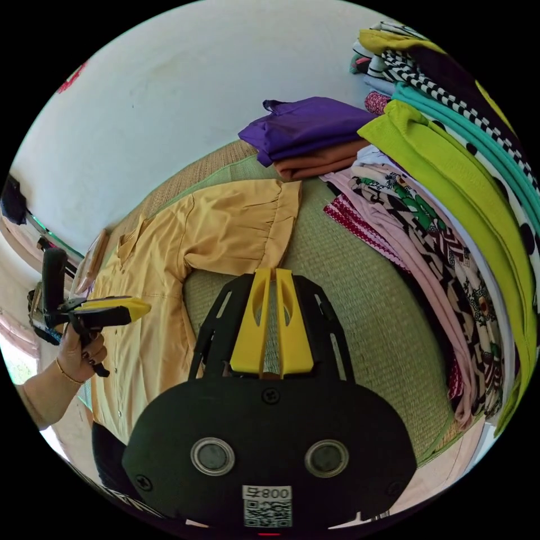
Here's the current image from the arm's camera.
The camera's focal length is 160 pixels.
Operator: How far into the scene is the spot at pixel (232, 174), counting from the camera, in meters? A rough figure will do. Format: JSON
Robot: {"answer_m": 0.38}
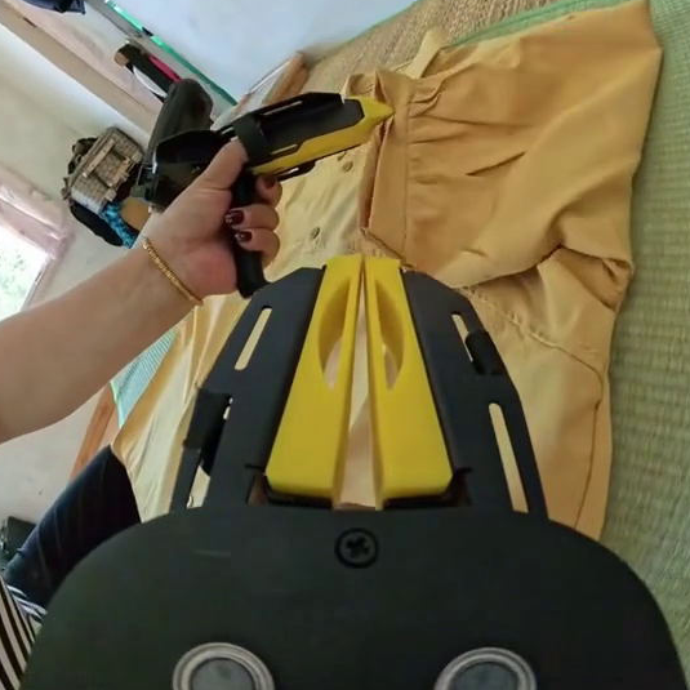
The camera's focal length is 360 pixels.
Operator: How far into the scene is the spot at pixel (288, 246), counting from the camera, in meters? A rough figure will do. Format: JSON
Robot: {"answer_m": 0.44}
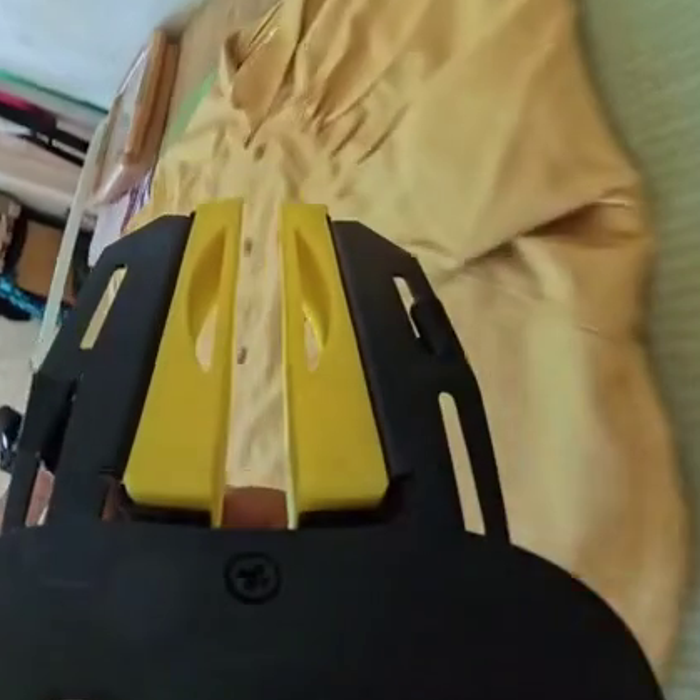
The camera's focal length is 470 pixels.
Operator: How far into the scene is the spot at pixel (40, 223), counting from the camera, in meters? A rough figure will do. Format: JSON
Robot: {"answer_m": 2.27}
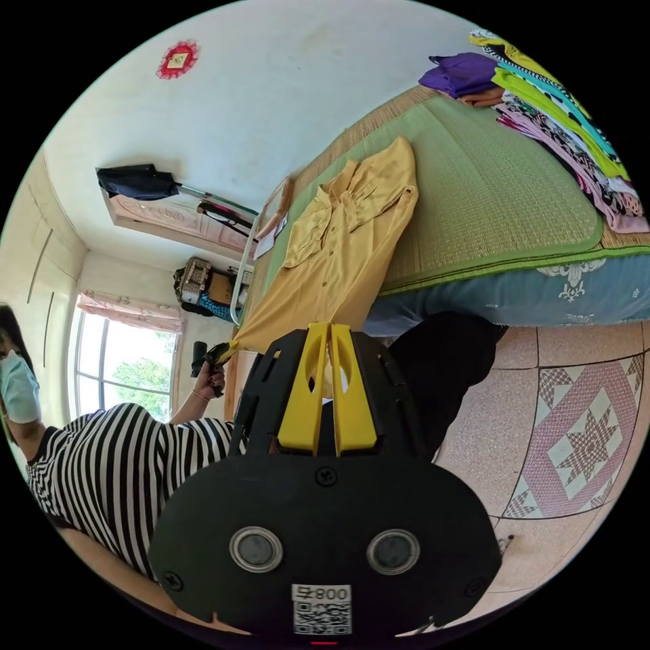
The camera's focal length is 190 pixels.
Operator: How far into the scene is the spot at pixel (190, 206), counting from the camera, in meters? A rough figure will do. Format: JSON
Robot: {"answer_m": 1.23}
